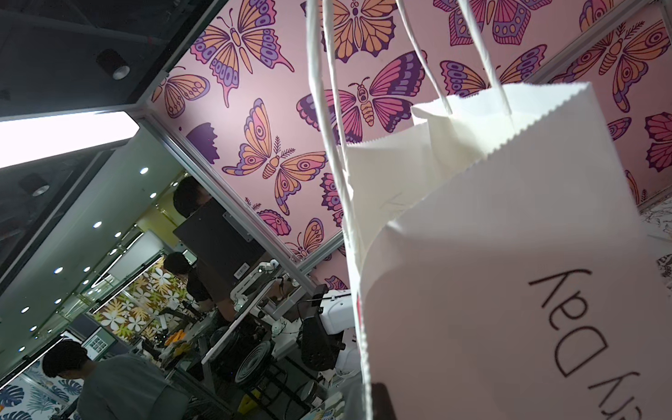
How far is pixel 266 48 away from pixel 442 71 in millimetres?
401

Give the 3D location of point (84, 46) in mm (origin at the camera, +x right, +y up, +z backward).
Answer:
(-1832, 1111, -2533)

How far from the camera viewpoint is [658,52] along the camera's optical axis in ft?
2.004

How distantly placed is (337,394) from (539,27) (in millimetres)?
1055

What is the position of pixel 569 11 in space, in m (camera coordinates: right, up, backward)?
(0.490, 0.387, -0.616)

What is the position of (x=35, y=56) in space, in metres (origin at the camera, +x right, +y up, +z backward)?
(-2.025, 0.963, -2.374)

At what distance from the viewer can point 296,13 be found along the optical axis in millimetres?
707

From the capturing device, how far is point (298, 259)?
90.5 cm

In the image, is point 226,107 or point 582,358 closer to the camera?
point 582,358

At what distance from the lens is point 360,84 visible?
0.730 metres

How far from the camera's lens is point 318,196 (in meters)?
0.832

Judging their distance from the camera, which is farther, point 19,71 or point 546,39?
point 19,71

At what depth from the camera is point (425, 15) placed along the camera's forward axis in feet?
2.182

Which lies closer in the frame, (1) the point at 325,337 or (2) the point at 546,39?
(1) the point at 325,337

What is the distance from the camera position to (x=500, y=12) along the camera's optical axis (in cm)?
63.8

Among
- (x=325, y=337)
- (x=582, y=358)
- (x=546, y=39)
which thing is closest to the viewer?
(x=582, y=358)

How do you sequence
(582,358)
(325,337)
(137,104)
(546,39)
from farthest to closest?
1. (137,104)
2. (546,39)
3. (325,337)
4. (582,358)

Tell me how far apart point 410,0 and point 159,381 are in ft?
9.234

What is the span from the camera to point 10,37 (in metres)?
2.192

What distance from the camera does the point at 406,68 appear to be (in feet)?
2.308

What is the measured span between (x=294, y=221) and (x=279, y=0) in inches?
18.85

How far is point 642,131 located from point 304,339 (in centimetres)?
88.0

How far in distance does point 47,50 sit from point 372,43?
2.743 metres
